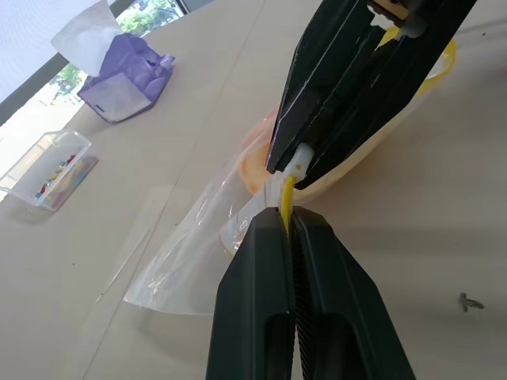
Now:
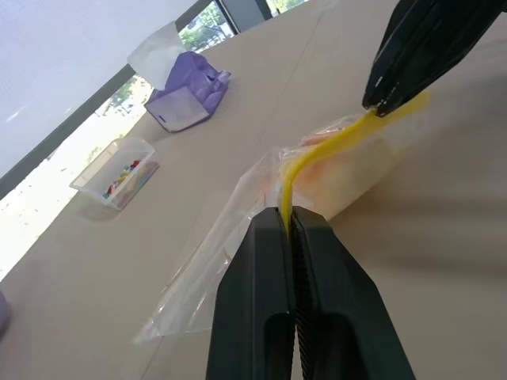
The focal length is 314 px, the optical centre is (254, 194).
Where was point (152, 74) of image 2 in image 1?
[83, 59]
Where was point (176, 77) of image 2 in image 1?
[111, 62]
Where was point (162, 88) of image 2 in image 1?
[96, 74]
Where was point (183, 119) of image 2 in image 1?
[123, 108]
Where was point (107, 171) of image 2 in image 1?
[39, 168]
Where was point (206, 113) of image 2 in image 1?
[148, 101]
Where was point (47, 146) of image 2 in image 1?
out of view
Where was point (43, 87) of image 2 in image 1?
out of view
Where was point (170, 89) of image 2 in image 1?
[105, 76]
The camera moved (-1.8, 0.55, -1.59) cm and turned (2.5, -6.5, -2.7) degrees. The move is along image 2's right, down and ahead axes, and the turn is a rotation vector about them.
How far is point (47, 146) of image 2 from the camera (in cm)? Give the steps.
Match in image 1: out of view, so can't triangulate
Depth ~ 67.7 cm
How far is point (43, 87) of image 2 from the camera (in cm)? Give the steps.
Match in image 1: out of view, so can't triangulate
Depth ~ 65.3 cm
